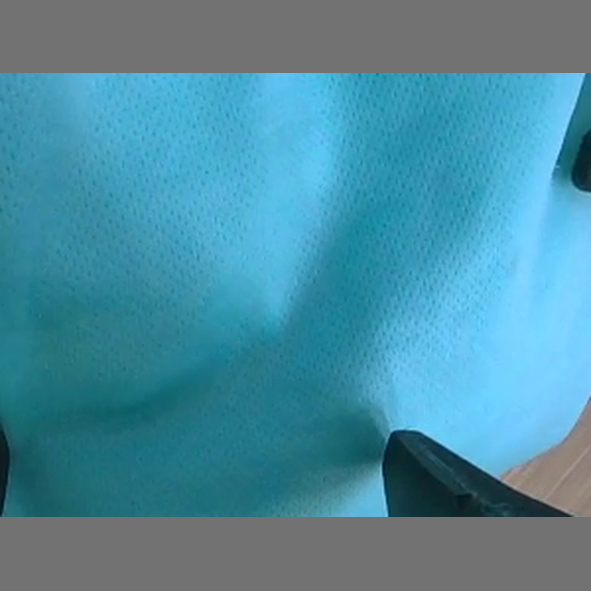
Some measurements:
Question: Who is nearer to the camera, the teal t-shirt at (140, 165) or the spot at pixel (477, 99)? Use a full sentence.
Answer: In this photo, of the teal t-shirt at (140, 165) and the spot at pixel (477, 99), the one closer to the camera is the teal t-shirt at (140, 165).

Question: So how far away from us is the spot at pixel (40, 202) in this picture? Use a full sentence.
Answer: The spot at pixel (40, 202) appears at a camera distance of 5.0 inches.

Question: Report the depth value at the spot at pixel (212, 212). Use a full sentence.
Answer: In camera coordinates, the spot at pixel (212, 212) has a depth of 5.7 inches.

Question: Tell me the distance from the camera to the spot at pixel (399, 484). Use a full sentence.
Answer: The spot at pixel (399, 484) has a depth from the camera of 5.5 inches.

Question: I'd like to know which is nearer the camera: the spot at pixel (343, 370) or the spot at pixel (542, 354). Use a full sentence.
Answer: In the comparison between the spot at pixel (343, 370) and the spot at pixel (542, 354), the closer to the camera is the spot at pixel (343, 370).

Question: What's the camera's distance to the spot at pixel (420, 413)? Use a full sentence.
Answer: The distance between the lens and the spot at pixel (420, 413) is 6.6 inches.

